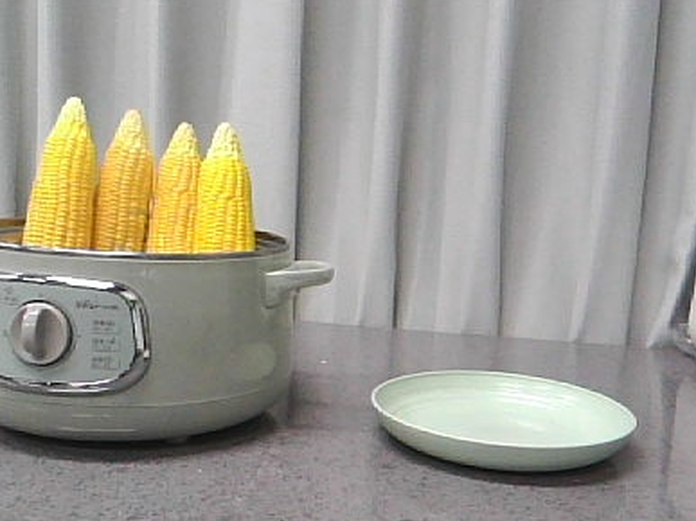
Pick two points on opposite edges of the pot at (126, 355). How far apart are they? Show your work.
Actual size ≈ 12.2 cm
Edge pixels: (122, 439), (132, 253)
Size in pixels = √((132 − 122)² + (439 − 253)²) = 186 px
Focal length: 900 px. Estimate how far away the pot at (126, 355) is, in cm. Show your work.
Distance = focal length × actual size / size in pixels = 900 × 12.2 / 186 = 59.0 cm
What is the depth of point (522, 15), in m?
1.019
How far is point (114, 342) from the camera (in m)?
0.562
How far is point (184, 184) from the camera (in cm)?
72.3
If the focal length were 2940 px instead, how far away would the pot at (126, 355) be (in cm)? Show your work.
Distance = focal length × actual size / size in pixels = 2940 × 12.2 / 186 = 192.8 cm
